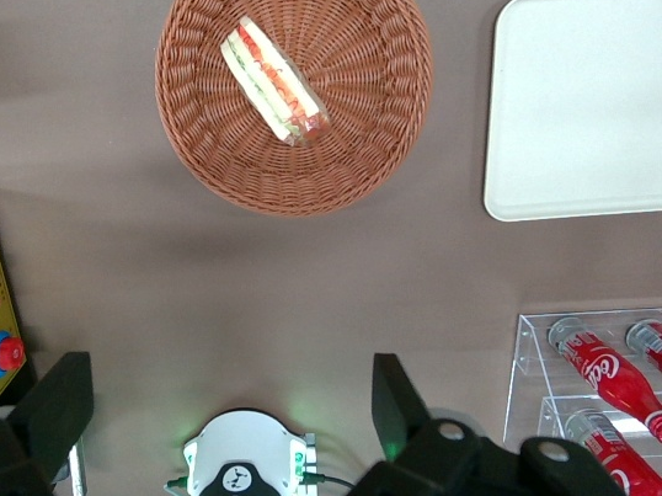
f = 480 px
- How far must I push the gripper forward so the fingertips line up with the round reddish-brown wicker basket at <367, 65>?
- About 39.9 cm.
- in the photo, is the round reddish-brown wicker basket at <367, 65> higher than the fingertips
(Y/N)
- Y.
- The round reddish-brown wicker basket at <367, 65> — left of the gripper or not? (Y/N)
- N
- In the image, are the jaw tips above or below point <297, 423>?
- Above.
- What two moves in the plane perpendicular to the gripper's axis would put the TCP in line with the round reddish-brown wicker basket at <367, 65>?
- Right 12.1 cm; up 14.6 cm.
